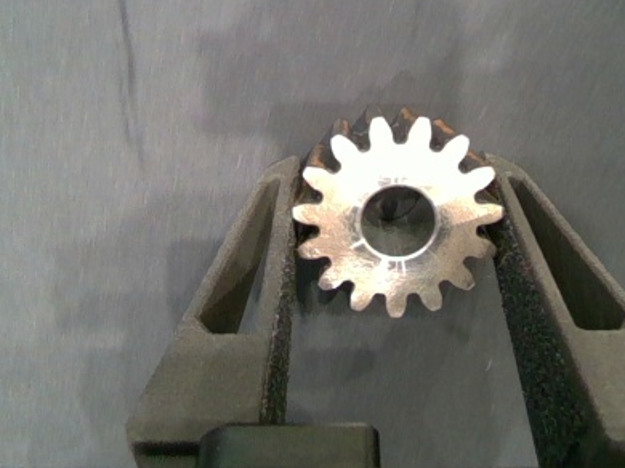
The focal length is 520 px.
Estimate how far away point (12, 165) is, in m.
0.125
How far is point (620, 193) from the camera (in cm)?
12.4
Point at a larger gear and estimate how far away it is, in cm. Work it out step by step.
Pixel: (388, 173)
Edges: (378, 293), (420, 117)
Size in the image = √((420 − 378)² + (293 − 117)²) = 181 px
Real size ≈ 3.6 cm
Depth = focal length × real size / size in the image = 520 × 3.6 / 181 = 10.3 cm
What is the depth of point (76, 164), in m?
0.124
